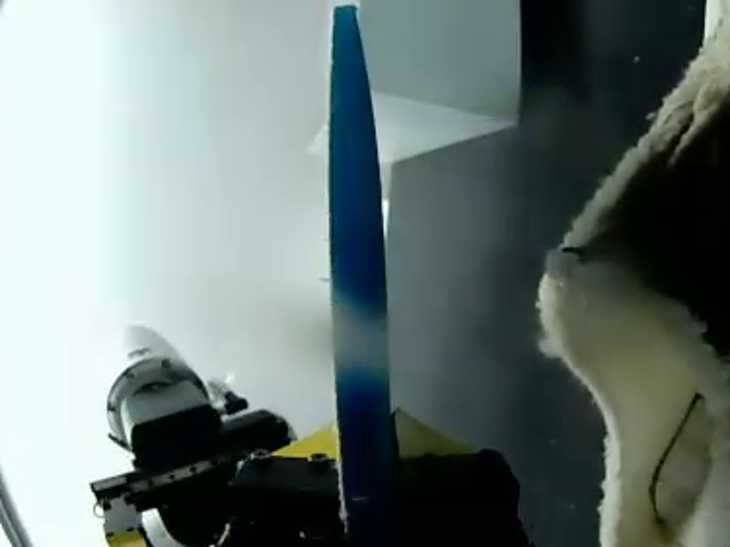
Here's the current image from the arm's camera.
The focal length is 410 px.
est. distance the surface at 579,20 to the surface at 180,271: 62.0 inches
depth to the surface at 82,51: 48.1 inches
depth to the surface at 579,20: 8.6 inches
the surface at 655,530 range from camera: 4.9 inches
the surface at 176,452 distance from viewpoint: 8.4 inches
